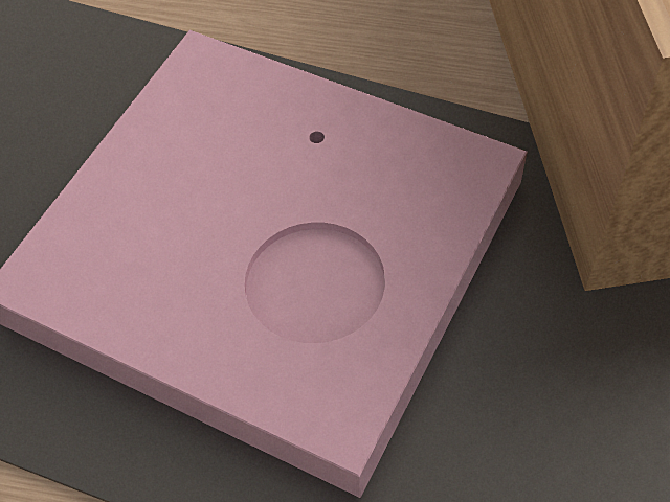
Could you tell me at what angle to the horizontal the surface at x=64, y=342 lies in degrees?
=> 90 deg
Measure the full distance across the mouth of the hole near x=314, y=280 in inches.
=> 2.0 inches
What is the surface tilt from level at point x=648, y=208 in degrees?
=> 90 deg
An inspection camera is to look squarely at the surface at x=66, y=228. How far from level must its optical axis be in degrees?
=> 90 deg
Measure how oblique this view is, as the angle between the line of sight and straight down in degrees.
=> 33 deg
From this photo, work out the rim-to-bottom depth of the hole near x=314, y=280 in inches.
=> 0.2 inches
